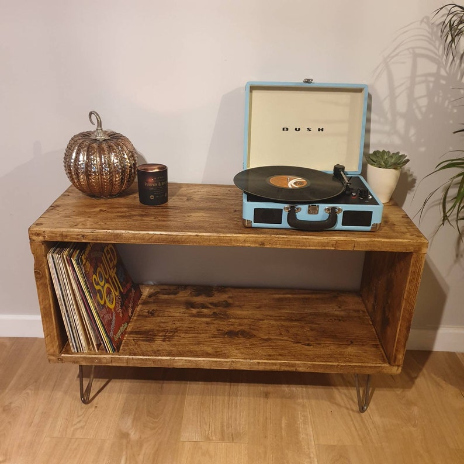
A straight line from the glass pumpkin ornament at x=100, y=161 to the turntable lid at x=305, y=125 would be 2 ft long.
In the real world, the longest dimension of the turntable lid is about 1 ft.
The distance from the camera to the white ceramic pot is 7 ft.
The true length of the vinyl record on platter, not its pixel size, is 1 ft.
